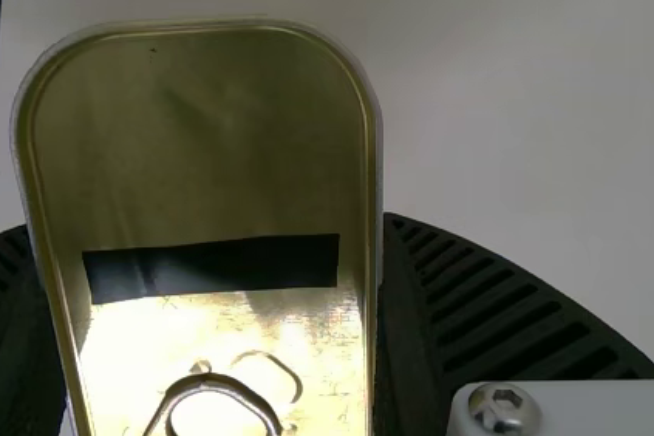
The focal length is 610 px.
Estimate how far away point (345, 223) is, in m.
0.097
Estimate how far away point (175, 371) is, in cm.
10.3
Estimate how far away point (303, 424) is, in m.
0.106
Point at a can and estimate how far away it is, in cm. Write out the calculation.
Position in the image: (197, 160)
Edge pixels: (44, 282), (378, 282)
Size in pixels = 378 - 44 = 334 px
True size: about 5.4 cm
Distance = focal length * true size / size in pixels = 610 * 5.4 / 334 = 9.9 cm
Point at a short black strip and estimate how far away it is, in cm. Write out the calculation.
Position in the image: (269, 262)
Edge pixels: (88, 277), (337, 258)
Size in pixels = sqrt((337 - 88)^2 + (277 - 258)^2) = 250 px
True size: about 4.0 cm
Distance = focal length * true size / size in pixels = 610 * 4.0 / 250 = 9.8 cm
